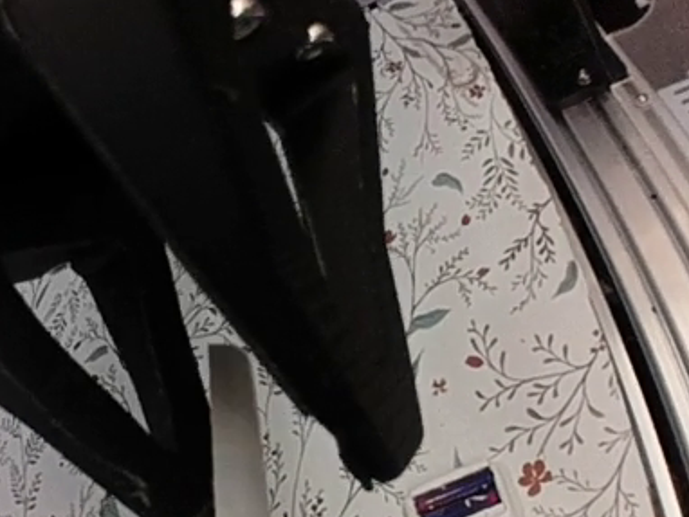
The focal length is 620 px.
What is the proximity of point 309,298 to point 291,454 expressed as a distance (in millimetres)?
325

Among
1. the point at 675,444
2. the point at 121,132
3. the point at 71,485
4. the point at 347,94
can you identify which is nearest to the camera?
the point at 121,132

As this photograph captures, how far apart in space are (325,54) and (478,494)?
268 mm

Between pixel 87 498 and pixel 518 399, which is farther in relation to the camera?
pixel 87 498

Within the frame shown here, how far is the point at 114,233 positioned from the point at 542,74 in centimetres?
39.7

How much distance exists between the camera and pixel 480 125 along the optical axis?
1.495 ft

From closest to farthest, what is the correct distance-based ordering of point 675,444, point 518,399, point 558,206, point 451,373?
point 675,444
point 518,399
point 451,373
point 558,206

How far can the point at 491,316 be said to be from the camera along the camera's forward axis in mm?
370

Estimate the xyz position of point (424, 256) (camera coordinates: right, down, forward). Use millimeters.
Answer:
(54, -1, 414)

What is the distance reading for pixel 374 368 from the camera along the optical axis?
0.267ft

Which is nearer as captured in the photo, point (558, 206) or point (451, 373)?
point (451, 373)

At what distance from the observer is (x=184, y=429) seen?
110 millimetres

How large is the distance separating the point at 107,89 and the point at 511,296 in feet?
1.11

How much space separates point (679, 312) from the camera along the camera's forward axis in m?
0.32

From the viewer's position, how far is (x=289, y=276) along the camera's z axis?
0.232 ft

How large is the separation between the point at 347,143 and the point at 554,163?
37.6 centimetres

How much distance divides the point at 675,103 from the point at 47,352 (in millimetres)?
426

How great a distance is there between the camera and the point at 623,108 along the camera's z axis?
1.317 ft

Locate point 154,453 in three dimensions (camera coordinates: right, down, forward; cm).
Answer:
(-3.2, 3.4, 9.9)

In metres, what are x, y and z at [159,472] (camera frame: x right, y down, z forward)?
(-0.031, 0.037, 0.098)

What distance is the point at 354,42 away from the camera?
0.10 m

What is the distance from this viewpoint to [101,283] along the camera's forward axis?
125 millimetres

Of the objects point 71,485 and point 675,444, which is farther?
point 71,485
